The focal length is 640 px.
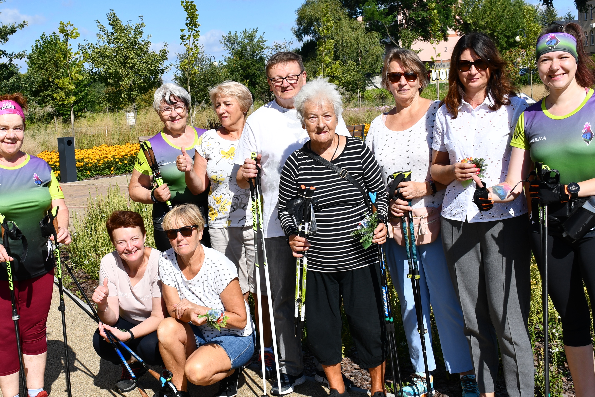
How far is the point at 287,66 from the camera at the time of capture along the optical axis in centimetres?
396

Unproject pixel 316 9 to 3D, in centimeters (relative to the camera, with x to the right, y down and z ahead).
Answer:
(156, -1599, 5345)

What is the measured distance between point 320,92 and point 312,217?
0.69 meters

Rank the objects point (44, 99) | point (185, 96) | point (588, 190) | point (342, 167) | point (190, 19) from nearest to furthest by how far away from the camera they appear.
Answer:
1. point (588, 190)
2. point (342, 167)
3. point (185, 96)
4. point (190, 19)
5. point (44, 99)

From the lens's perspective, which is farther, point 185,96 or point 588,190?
point 185,96

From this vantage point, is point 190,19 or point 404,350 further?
point 190,19

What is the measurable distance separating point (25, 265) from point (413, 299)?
2.28 metres

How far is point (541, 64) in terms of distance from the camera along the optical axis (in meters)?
3.15

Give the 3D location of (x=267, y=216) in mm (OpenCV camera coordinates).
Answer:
(-185, 110, 3910)

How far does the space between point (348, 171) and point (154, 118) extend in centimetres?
2308

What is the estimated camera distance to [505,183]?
3229mm

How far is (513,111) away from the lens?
3418mm

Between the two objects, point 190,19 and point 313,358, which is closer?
point 313,358

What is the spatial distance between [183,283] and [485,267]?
5.74 feet

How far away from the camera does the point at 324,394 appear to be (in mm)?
4015

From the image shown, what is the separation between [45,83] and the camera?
32378 millimetres

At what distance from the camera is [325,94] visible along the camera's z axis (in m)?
3.51

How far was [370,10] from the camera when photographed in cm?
6253

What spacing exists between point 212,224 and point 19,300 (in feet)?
4.19

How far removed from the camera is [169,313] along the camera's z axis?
3.86 m

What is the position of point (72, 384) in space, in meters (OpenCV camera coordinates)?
(-1.54, 1.27, 4.30)

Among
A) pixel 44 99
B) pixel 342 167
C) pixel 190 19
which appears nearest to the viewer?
pixel 342 167

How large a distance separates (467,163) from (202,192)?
1867mm
